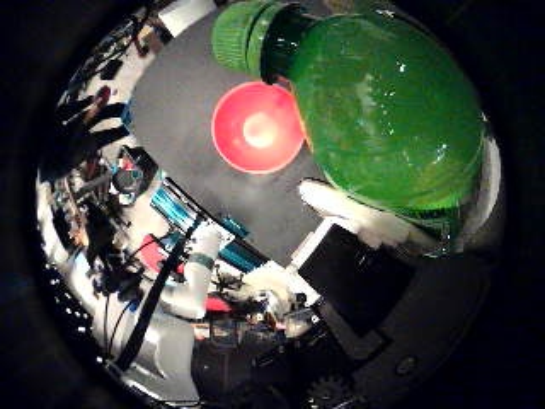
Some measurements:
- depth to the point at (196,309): 9.5 inches.
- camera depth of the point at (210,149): 12.4 inches.
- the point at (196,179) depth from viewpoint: 13.6 inches.
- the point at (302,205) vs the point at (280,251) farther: The point at (280,251).
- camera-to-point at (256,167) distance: 10.4 inches.
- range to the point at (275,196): 14.7 inches.
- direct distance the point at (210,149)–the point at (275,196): 8.8 inches.
